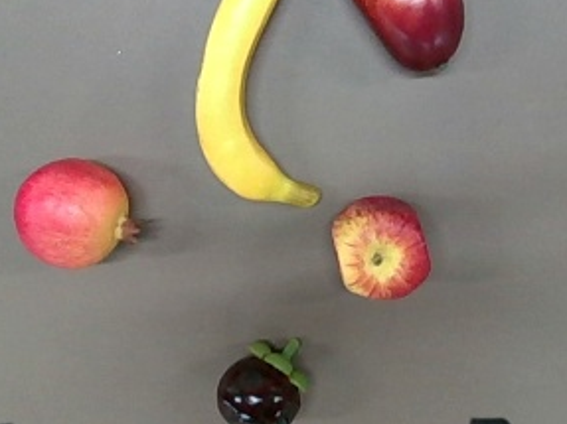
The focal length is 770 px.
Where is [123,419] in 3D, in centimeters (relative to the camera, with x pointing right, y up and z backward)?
(-12.7, -16.4, -62.5)

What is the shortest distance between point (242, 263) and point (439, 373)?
6.83 inches

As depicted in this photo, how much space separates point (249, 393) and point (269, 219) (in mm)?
126

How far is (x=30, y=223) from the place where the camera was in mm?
519

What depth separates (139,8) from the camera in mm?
547

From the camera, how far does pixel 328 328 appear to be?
0.594 metres

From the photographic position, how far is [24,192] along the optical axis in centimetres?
52.3

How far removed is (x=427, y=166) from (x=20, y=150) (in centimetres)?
30.5

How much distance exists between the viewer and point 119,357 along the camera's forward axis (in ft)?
2.011

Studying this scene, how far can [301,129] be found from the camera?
22.02 inches

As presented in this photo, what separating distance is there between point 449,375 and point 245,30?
30.3 centimetres

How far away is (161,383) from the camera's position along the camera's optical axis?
24.22 inches

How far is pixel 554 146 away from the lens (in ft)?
1.794

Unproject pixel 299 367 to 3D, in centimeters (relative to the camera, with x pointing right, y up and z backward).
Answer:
(1.2, -11.9, -60.3)

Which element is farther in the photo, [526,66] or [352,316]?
[352,316]

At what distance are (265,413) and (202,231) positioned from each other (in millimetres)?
140

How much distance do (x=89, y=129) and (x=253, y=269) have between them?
0.162 meters

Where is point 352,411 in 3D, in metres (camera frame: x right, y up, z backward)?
(0.054, -0.154, -0.608)

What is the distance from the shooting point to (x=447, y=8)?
0.481 m

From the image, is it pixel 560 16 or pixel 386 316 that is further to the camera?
pixel 386 316
